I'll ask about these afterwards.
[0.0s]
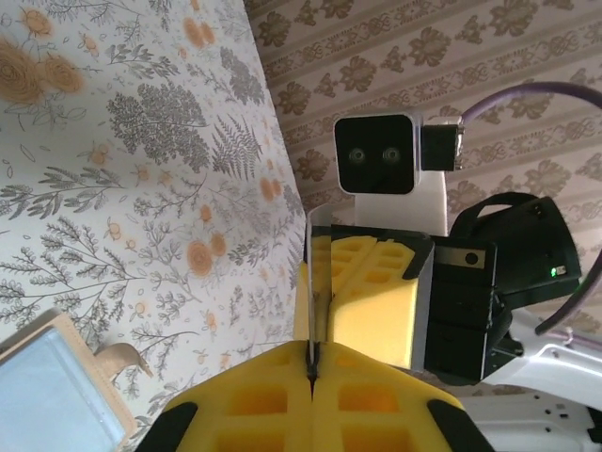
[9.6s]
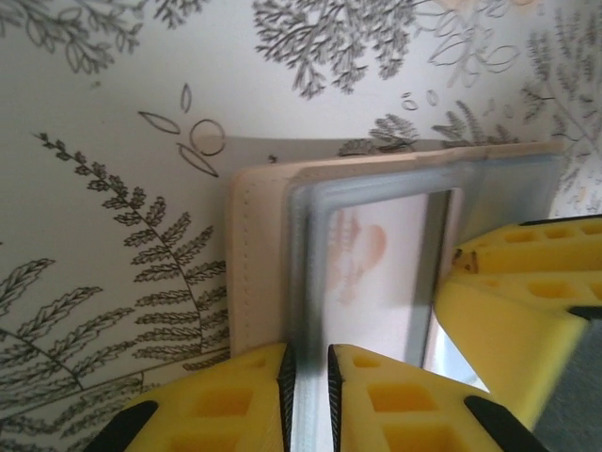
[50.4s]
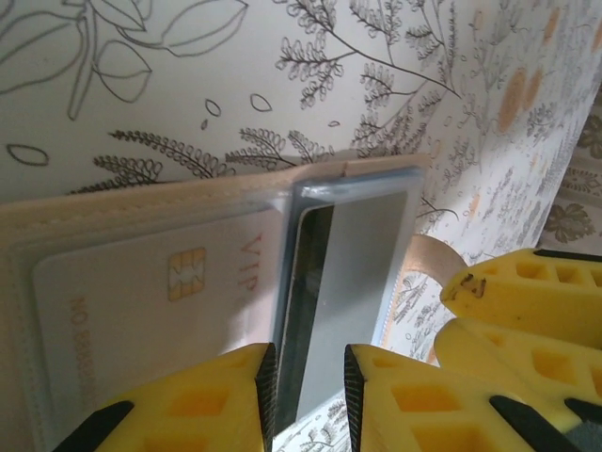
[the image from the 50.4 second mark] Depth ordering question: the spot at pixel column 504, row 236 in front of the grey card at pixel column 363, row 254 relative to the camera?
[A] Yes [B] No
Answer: B
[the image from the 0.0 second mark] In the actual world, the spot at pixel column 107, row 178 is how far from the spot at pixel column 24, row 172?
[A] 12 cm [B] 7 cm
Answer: B
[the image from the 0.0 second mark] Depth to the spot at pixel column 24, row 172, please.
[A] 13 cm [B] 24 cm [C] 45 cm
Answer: B
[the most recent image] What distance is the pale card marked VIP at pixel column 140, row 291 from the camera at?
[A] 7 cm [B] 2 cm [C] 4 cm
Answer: A
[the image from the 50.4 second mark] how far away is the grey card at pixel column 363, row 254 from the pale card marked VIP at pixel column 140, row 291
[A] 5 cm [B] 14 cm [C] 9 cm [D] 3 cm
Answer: C
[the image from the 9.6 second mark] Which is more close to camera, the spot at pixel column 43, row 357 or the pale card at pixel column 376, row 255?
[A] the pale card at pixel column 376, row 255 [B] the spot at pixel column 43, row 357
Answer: B
